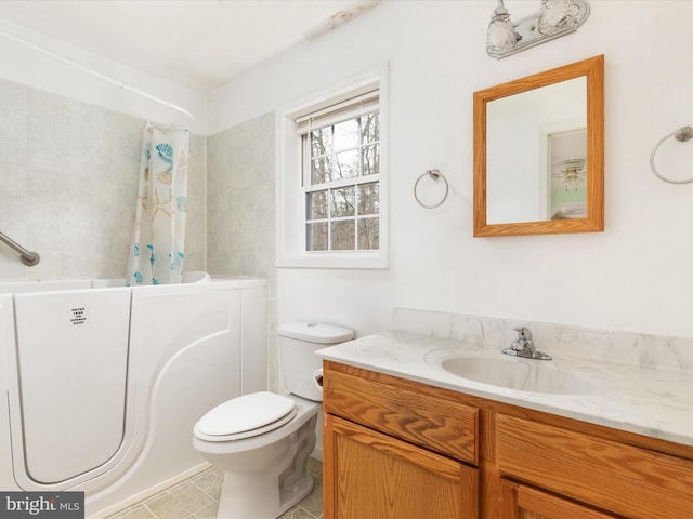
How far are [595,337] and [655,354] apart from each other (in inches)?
6.1

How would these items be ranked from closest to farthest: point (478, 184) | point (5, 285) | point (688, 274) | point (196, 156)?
point (688, 274), point (478, 184), point (5, 285), point (196, 156)

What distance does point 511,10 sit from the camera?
4.43 ft

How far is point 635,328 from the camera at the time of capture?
113 cm

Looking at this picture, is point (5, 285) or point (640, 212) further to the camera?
point (5, 285)

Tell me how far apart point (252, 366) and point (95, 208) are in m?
1.39

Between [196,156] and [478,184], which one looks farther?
[196,156]

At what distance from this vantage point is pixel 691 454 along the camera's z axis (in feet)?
2.22

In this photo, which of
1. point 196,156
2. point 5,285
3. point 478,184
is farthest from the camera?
point 196,156

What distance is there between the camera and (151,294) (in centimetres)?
177

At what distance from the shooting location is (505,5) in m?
1.37

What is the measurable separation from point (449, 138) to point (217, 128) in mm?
1909

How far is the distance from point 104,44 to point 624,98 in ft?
8.84

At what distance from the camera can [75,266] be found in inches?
83.4

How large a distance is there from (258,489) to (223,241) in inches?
65.1

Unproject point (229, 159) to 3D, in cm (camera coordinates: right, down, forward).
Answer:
(-86, -73, 258)

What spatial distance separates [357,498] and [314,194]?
1670 mm

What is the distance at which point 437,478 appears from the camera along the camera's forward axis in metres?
0.99

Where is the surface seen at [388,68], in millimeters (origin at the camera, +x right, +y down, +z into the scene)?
(200, -918, 1699)

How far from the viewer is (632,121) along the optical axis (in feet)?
3.68

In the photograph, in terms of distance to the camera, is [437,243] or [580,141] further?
[437,243]

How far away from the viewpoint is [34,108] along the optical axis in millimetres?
1961

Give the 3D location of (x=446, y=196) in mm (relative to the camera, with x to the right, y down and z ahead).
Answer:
(427, -270, 1509)
